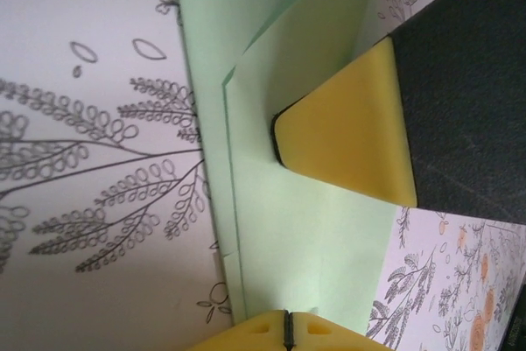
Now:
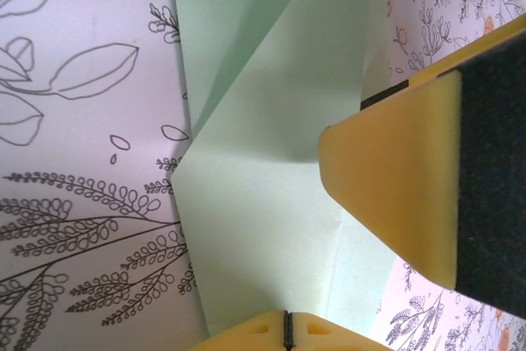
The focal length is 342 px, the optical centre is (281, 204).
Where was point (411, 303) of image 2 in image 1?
[406, 260]
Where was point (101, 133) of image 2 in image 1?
[59, 38]
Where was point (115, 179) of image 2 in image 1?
[82, 96]
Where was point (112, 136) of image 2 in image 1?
[74, 44]
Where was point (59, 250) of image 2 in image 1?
[14, 177]
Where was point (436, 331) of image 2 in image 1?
[430, 290]
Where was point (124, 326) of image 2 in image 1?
[104, 275]
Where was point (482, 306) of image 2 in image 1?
[469, 267]
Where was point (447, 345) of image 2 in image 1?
[441, 305]
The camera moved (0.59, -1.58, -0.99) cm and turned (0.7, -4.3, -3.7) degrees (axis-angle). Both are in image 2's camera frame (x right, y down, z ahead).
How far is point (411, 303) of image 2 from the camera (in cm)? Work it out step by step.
In image 1: (406, 260)
Lens distortion: small
Corrected for the turn = (406, 260) rotated by (-0.7, 4.3, 3.7) degrees = (432, 275)
Parallax in y = 275 - 303 = -28 px
Pixels from centre = 275 - 204 = 71 px
Depth = (focal length * move down - pixels from centre * move ahead) / parallax = (342 * (-1.58) - 71 * (-0.99)) / (-28) = (-540.36 - (-70.29)) / (-28) = -470.07 / (-28) = 16.8 cm
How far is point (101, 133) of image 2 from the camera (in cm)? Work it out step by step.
In image 1: (59, 38)
Lens distortion: small
Corrected for the turn = (59, 38) rotated by (-0.7, 4.3, 3.7) degrees = (105, 38)
Parallax in y = 38 - 133 = -95 px
Pixels from centre = 38 - 204 = -166 px
Depth = (focal length * move down - pixels from centre * move ahead) / parallax = (342 * (-1.58) - (-166) * (-0.99)) / (-95) = (-540.36 - 164.34) / (-95) = -704.7 / (-95) = 7.4 cm
